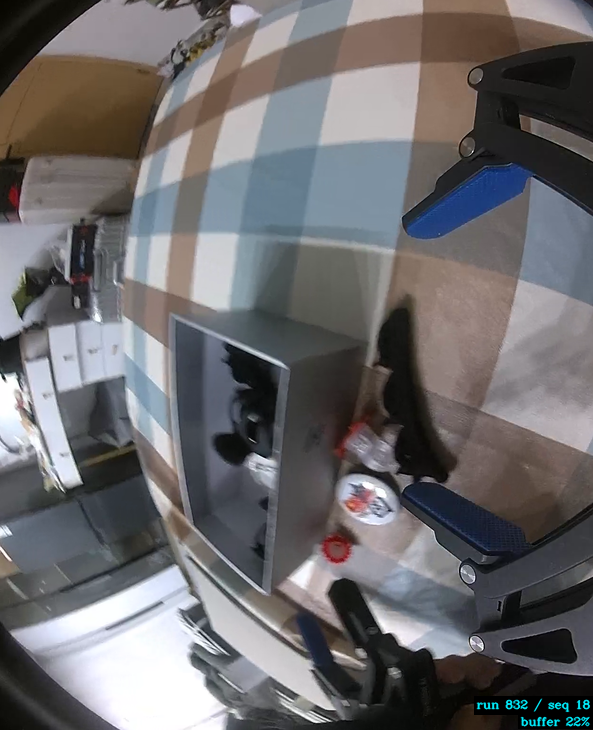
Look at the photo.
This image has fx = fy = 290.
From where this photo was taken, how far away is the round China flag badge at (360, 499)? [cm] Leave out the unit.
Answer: 16.5
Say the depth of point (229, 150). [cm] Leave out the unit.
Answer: 19.9
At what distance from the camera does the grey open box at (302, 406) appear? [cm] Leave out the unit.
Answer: 12.2
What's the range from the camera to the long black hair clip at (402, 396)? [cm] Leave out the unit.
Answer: 13.5
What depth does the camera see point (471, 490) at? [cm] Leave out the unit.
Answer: 12.5
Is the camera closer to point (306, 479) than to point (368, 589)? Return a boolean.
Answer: true
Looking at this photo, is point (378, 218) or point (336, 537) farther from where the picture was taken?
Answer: point (336, 537)
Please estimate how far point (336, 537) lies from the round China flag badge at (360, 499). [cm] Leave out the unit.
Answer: 5.2
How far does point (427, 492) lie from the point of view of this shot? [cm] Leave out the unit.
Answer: 9.5
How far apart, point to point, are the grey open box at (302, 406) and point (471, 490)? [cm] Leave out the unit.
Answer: 10.2
